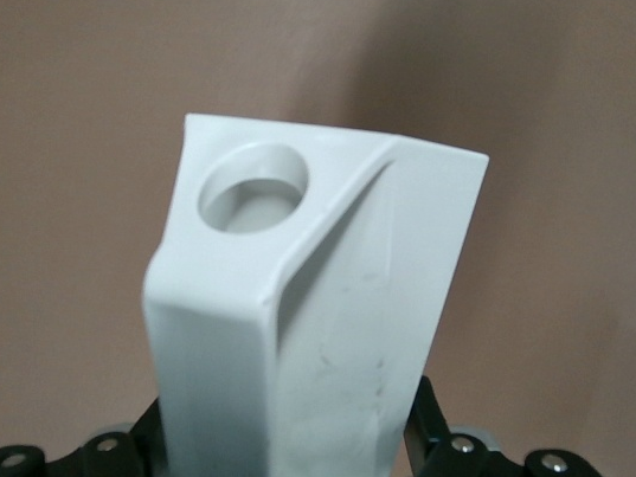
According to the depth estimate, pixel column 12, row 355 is 17.9 in from the camera.
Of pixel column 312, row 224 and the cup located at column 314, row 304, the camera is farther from the cup located at column 314, row 304.
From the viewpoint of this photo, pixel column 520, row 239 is 20.3 in away.
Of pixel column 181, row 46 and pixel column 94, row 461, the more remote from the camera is pixel column 181, row 46.
